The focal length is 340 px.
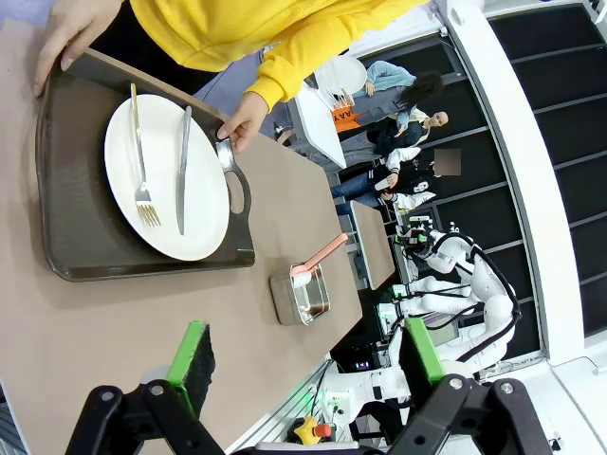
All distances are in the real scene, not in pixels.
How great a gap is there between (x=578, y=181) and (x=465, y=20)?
2.503 m

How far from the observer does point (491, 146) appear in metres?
3.854

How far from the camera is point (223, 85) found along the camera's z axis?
8.162ft

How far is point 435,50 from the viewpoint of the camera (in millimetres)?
3862

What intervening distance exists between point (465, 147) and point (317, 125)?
10.827ft

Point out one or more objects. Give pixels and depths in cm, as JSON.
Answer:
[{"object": "tray", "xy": [77, 218], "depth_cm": 32.0}]

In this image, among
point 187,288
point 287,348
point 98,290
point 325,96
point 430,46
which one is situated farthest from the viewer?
point 430,46

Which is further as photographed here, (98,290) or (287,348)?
(287,348)

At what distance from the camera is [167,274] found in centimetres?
43.4

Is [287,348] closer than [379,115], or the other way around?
[287,348]

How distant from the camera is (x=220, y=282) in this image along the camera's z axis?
1.774 ft

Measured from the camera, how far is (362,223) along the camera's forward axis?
230.6 cm

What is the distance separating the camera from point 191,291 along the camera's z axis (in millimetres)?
471

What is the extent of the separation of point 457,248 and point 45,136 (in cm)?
128.6

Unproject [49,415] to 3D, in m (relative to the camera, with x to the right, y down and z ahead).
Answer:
(-0.233, 0.169, 0.223)

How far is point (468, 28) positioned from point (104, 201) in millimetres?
4746

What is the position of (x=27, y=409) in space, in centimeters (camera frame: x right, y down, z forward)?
(-24.3, 15.7, 20.5)

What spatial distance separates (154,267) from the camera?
0.404 metres
